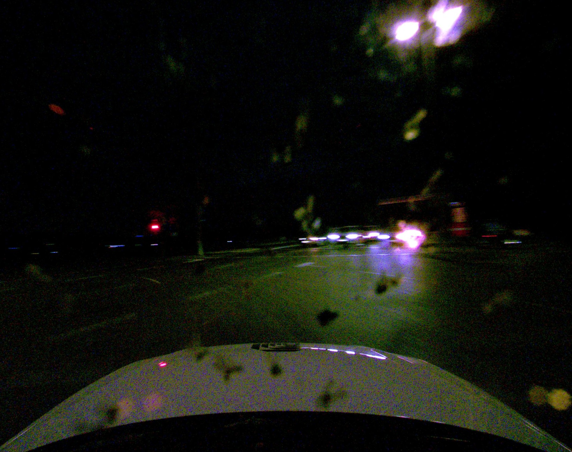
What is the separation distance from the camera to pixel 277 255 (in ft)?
59.1

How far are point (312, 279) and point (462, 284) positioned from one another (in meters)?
3.86

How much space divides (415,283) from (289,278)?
12.1ft

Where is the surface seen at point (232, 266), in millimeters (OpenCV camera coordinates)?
(-2488, 1847, 13687)

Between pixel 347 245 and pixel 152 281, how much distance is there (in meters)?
18.4

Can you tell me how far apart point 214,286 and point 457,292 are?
619cm

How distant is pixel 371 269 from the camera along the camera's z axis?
1091cm

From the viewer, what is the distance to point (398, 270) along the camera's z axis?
1003 centimetres

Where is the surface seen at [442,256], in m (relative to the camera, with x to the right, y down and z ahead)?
(6.50, 1.28, 12.85)

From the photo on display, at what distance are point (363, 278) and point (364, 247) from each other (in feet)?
42.3

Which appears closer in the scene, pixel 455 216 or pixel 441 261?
pixel 441 261

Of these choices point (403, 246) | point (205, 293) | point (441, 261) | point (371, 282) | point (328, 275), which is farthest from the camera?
point (403, 246)

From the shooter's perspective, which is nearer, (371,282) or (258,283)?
(371,282)

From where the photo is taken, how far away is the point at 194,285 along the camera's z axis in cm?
920

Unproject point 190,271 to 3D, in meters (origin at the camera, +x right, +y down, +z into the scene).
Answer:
(-4.06, 1.91, 12.44)

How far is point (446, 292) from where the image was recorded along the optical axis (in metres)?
6.66

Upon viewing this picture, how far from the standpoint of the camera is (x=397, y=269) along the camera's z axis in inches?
406

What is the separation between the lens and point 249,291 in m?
7.78

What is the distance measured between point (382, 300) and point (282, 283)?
3254mm

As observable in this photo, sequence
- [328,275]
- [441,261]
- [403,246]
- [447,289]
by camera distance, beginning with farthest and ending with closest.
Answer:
[403,246] > [441,261] > [328,275] > [447,289]

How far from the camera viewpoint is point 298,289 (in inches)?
302

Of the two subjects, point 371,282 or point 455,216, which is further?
point 455,216

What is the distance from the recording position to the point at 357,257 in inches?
596
